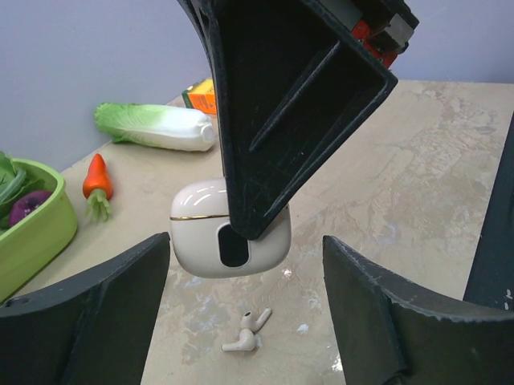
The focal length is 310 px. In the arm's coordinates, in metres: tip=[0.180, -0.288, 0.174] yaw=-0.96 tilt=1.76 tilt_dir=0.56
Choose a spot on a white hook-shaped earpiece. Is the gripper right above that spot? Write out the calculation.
White hook-shaped earpiece: at (250, 322)
Spot straight below the gripper: (244, 246)
Error right in the image ≈ -0.039 m
Error up in the image ≈ 0.051 m (measured in the arm's xy plane; from this camera angle, the point appears below the landing spot)
Image right, in the arm's axes = (cos(yaw), sin(yaw)) = (cos(-0.96), sin(-0.96)) = (0.574, -0.819)
Image up, in the arm's axes = (-sin(yaw), cos(yaw)) = (0.819, 0.574)
Move = error right × image right + error up × image up = -0.039 × (0.574, -0.819) + 0.051 × (0.819, 0.574) = (0.019, 0.061) m
Target = tip + move = (0.180, -0.288) + (0.019, 0.061) = (0.199, -0.227) m
Length of the move = √(0.019² + 0.061²) = 0.064 m
Lined up (within 0.02 m)? 0.064 ≥ 0.02, so no
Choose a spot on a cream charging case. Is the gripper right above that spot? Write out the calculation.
Cream charging case: at (210, 249)
Spot straight below the gripper: (244, 246)
Error right in the image ≈ -0.010 m
Error up in the image ≈ -0.013 m
Image right, in the arm's axes = (cos(yaw), sin(yaw)) = (cos(-0.96), sin(-0.96)) = (0.574, -0.819)
Image up, in the arm's axes = (-sin(yaw), cos(yaw)) = (0.819, 0.574)
Move = error right × image right + error up × image up = -0.010 × (0.574, -0.819) + (-0.013) × (0.819, 0.574) = (-0.016, 0.001) m
Target = tip + move = (0.180, -0.288) + (-0.016, 0.001) = (0.164, -0.287) m
Length of the move = √((-0.016)² + 0.001²) = 0.016 m
Lined up (within 0.02 m)? 0.016 < 0.02, so yes
